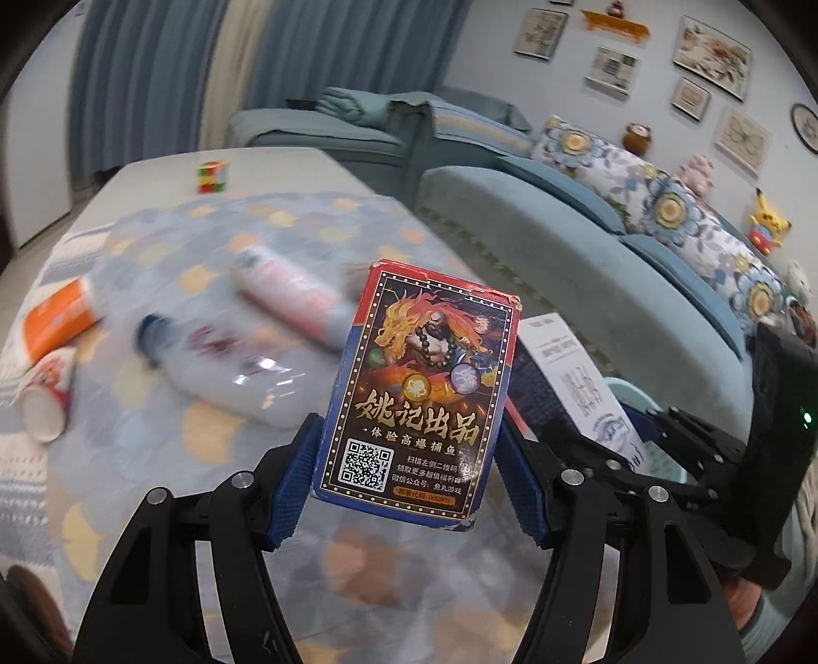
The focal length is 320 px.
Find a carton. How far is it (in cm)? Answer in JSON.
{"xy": [578, 378], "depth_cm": 17.1}
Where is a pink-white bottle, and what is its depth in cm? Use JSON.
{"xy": [292, 296], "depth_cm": 26.6}
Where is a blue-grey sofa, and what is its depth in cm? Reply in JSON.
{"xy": [562, 245], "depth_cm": 82.2}
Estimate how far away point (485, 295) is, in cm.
11.3
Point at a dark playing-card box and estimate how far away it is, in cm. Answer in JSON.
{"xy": [430, 388], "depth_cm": 10.2}
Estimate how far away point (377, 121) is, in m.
1.269
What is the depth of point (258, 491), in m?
0.069
